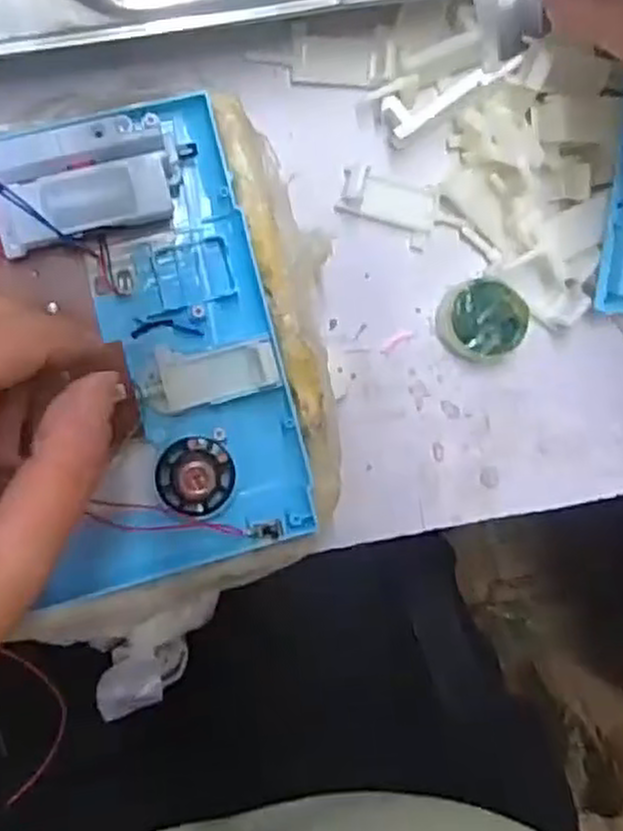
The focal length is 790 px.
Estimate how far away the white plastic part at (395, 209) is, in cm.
32.7
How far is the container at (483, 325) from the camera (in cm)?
32.7
